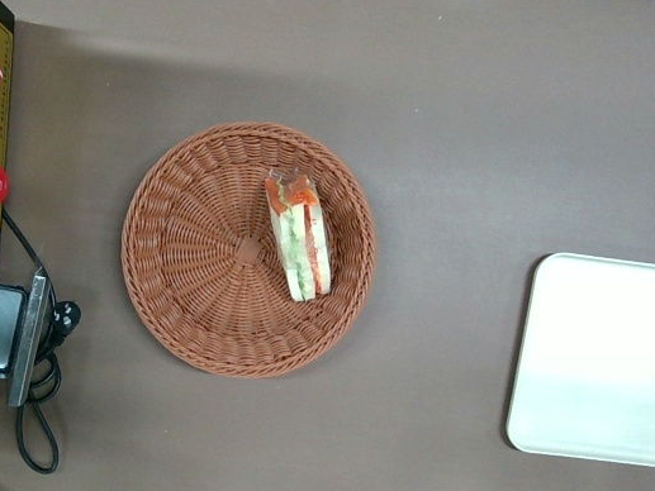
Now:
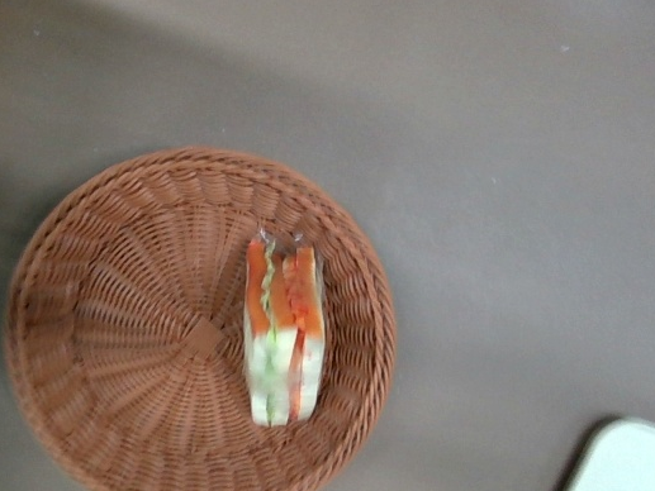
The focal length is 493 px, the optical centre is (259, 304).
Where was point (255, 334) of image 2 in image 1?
[279, 215]
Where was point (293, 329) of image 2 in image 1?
[300, 204]
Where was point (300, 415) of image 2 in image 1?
[322, 285]
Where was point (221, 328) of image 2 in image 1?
[258, 241]
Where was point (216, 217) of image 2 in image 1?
[240, 170]
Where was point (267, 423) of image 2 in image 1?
[302, 297]
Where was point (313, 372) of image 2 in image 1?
[320, 236]
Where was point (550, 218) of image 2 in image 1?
[460, 126]
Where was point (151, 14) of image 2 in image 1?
[175, 57]
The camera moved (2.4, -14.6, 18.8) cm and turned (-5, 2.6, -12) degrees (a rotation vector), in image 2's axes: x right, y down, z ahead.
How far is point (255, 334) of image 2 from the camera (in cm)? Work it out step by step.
In image 1: (279, 215)
Lens distortion: small
Without the rotation = (279, 215) rotated by (5, -2.6, 12) degrees = (280, 174)
Disparity in y = 174 - 334 = -160 px
Pixels from centre = 174 - 304 = -130 px
Depth = (focal length · move down - pixels from centre · move ahead) / disparity = (493 · (-14.6) - (-130) · 18.8) / (-160) = (-7197.8 - (-2444)) / (-160) = -4753.8 / (-160) = 29.7 cm
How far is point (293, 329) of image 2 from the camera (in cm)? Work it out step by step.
In image 1: (300, 204)
Lens distortion: small
Without the rotation = (300, 204) rotated by (5, -2.6, 12) degrees = (303, 168)
Disparity in y = 168 - 329 = -161 px
Pixels from centre = 168 - 304 = -136 px
Depth = (focal length · move down - pixels from centre · move ahead) / disparity = (493 · (-14.6) - (-136) · 18.8) / (-161) = (-7197.8 - (-2556.8)) / (-161) = -4641 / (-161) = 28.8 cm
